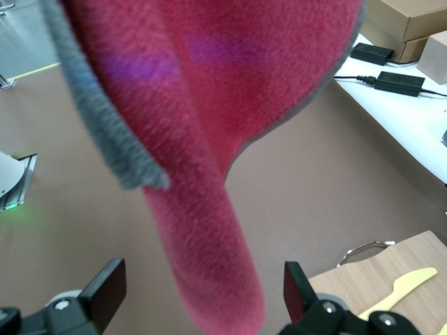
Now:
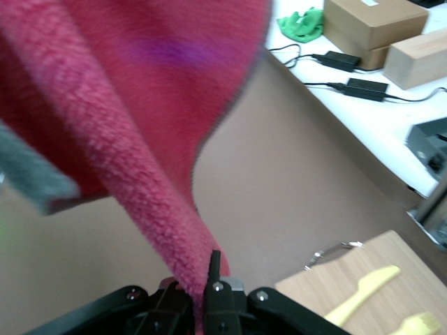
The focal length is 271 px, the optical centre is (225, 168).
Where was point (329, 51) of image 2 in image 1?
[359, 44]
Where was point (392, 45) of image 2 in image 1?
[431, 37]
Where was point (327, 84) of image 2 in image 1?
[357, 78]
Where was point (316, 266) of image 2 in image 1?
[348, 264]
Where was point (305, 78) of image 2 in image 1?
hidden
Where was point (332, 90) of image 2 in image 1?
[362, 84]
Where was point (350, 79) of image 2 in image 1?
[382, 72]
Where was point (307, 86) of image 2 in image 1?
[336, 80]
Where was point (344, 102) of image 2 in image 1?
[376, 97]
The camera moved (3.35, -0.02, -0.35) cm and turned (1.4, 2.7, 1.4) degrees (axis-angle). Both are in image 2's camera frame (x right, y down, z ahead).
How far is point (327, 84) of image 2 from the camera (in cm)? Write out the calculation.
Match in image 1: (357, 78)
Lens distortion: small
With the camera's turn undone = (357, 78) rotated by (-1.4, -2.7, -1.4) degrees = (339, 84)
Shift in x = 339 - 327 = 12 px
Pixels from centre = 339 - 225 = 114 px
Depth = (focal length * move right - pixels from centre * move ahead) / shift = (271 * 3.35 - 114 * (-0.35)) / 12 = (907.85 - (-39.9)) / 12 = 947.75 / 12 = 79.0 cm
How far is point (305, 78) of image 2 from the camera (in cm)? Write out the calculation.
Match in image 1: hidden, so can't triangulate
Estimated depth ~ 81.7 cm
